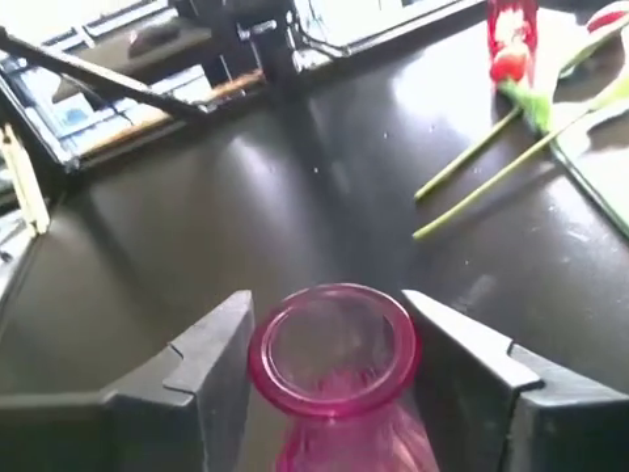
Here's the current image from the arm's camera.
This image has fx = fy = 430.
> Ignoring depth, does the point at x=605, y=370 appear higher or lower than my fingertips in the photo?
In the photo, the point at x=605, y=370 appears lower than the fingertips.
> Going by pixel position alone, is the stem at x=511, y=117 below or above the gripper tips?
In the photo, the stem at x=511, y=117 is above the gripper tips.
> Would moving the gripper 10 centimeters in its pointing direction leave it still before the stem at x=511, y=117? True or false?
True.
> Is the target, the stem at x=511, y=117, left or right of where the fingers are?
Confirmed: right.
